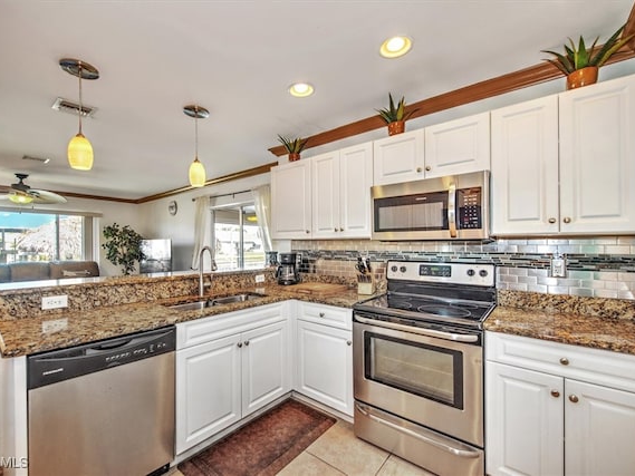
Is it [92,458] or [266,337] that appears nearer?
[92,458]

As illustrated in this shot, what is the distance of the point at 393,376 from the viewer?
75.2 inches

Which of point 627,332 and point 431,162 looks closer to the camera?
point 627,332

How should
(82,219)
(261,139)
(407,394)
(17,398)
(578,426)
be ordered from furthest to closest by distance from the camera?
(82,219), (261,139), (407,394), (578,426), (17,398)

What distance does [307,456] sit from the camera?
1.87m

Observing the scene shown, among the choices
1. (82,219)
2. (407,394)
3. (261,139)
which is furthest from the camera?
(82,219)

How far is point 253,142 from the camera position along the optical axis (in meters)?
3.24

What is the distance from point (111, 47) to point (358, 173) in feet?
5.82

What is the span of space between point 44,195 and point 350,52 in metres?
4.68

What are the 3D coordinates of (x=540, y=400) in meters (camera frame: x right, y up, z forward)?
(1.08, -0.79, 1.48)

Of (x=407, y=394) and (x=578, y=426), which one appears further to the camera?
(x=407, y=394)

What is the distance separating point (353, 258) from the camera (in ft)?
9.44

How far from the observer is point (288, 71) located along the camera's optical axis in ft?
6.29

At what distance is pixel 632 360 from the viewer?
4.30ft

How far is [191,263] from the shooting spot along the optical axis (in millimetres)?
5655

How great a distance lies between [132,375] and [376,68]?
2254 mm

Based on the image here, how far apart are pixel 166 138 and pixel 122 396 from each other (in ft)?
8.36

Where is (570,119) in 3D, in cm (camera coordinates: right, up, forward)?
(135, 63, 164)

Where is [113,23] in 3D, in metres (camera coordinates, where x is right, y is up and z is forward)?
(-1.00, 1.05, 1.43)

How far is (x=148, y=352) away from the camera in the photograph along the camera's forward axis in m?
1.57

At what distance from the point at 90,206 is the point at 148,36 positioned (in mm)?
6342

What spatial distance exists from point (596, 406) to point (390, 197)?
1541mm

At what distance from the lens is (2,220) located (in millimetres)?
5616
